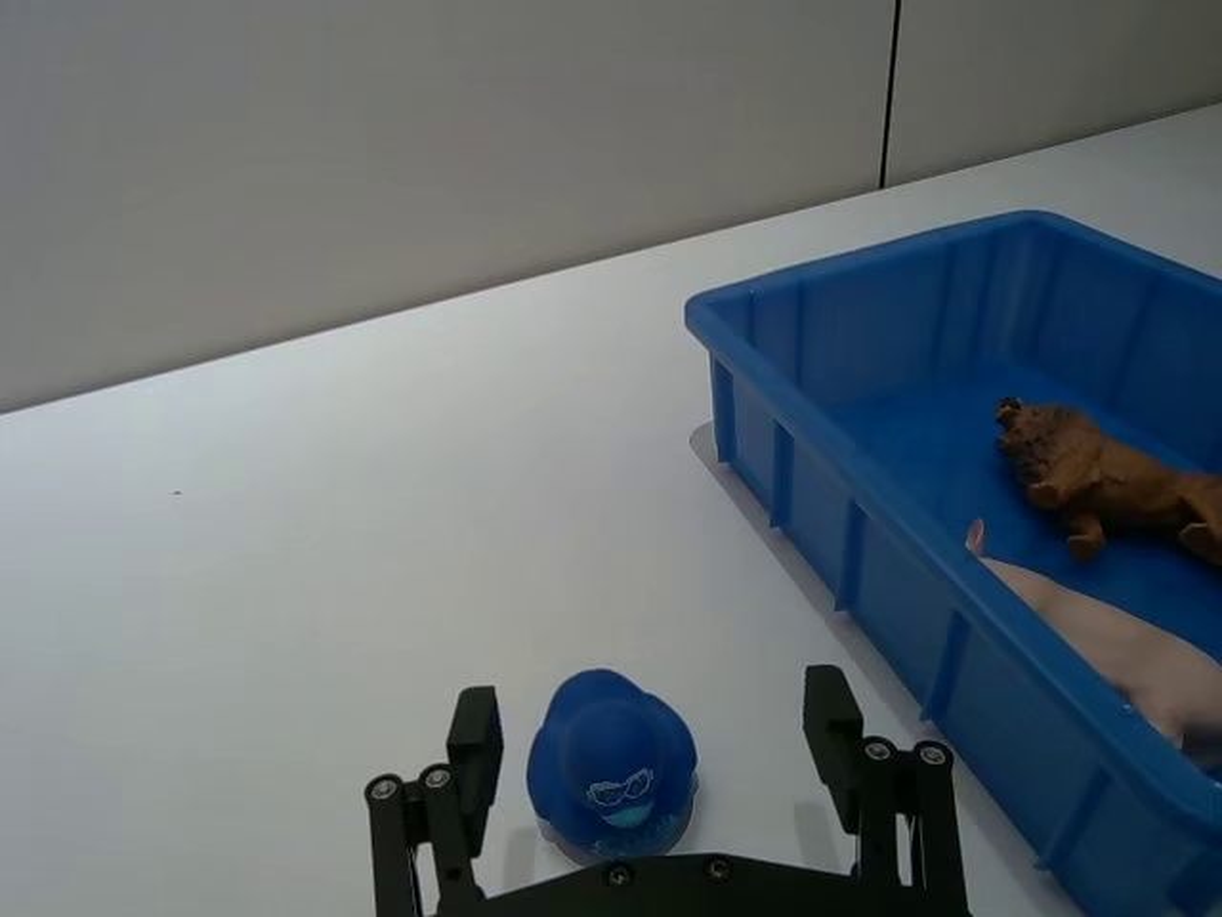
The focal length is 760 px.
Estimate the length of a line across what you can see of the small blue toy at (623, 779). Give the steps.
True size: about 4.6 cm
Edges: (533, 738), (691, 810)
Size in the image = sqrt((691 - 533)^2 + (810 - 738)^2) = 174 px
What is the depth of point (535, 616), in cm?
27.5
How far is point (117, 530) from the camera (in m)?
0.33
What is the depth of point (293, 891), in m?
0.20
